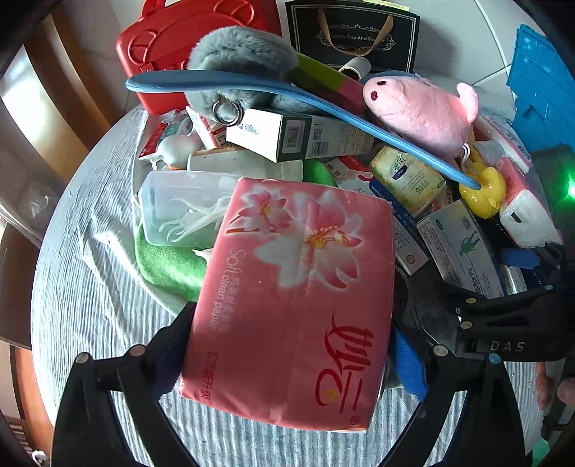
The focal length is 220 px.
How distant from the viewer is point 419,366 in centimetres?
6.1

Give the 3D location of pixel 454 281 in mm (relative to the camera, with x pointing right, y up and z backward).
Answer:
(130, -30, -133)

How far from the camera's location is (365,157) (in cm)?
21.3

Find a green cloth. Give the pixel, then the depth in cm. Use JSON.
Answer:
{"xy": [168, 262], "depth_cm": 16.7}

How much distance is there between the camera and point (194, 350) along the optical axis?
0.078 metres

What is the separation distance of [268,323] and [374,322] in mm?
44

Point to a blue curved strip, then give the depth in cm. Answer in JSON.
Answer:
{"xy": [251, 86], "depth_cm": 11.4}

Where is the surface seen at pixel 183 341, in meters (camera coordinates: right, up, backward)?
(-0.044, -0.041, -0.079)

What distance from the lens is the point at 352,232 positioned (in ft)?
0.328

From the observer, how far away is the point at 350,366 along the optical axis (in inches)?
2.95

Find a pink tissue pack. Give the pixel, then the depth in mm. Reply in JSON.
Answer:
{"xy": [295, 305], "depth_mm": 86}

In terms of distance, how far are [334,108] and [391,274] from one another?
0.406 feet

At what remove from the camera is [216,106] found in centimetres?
14.8

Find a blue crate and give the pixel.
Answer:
(539, 83)

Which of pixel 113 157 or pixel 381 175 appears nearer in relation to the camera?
pixel 381 175

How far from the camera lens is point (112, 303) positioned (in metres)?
0.189

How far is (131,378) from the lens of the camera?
0.161 feet

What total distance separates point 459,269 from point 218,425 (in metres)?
0.232

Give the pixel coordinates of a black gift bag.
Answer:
[352,32]

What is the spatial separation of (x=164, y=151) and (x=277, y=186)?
204 millimetres

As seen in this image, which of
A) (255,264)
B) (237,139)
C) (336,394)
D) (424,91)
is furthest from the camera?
(237,139)

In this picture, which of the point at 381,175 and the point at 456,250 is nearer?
the point at 456,250

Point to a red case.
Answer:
(161, 47)
